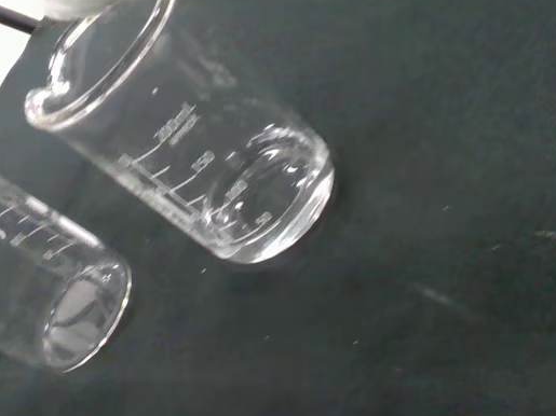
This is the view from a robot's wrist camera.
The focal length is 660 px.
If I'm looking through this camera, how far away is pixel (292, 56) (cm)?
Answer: 33 cm
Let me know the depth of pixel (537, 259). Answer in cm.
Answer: 19 cm
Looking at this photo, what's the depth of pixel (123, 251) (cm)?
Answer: 32 cm
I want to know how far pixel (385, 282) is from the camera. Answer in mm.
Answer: 215 mm
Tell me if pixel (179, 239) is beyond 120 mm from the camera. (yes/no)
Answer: yes
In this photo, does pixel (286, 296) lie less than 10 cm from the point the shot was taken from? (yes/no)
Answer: no
